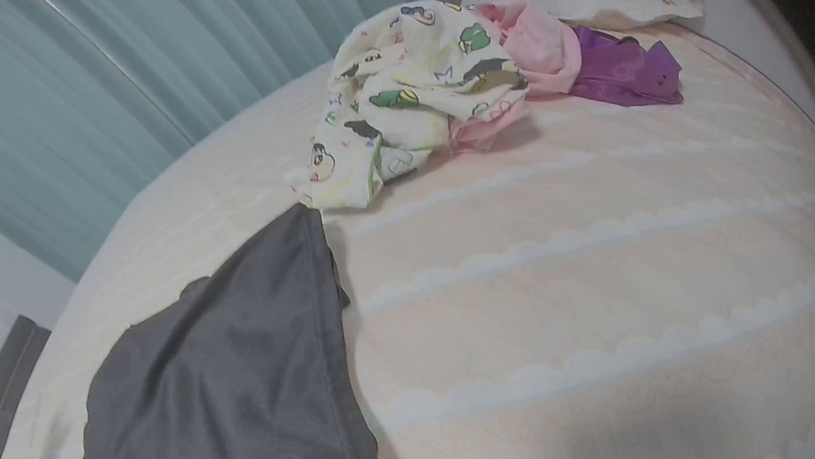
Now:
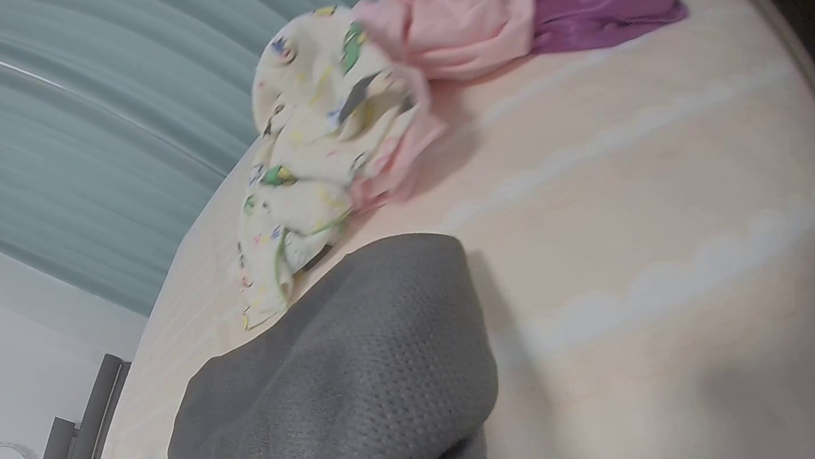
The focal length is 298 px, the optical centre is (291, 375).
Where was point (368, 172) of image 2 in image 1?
[483, 117]
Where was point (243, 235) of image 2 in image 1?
[325, 139]
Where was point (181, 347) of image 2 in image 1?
[166, 273]
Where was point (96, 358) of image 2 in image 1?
[8, 319]
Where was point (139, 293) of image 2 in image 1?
[69, 252]
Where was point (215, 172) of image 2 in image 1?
[184, 138]
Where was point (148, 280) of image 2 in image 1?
[81, 240]
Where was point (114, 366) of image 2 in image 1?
[26, 330]
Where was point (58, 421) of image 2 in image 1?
out of view
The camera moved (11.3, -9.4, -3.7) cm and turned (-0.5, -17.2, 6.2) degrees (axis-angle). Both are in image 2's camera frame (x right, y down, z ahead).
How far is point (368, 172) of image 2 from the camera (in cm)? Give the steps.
In image 1: (483, 117)
Lens distortion: too large to triangulate
Estimated depth ≈ 14.0 cm
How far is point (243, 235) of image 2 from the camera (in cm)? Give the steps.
In image 1: (325, 139)
Lens distortion: too large to triangulate
Estimated depth ≈ 24.3 cm
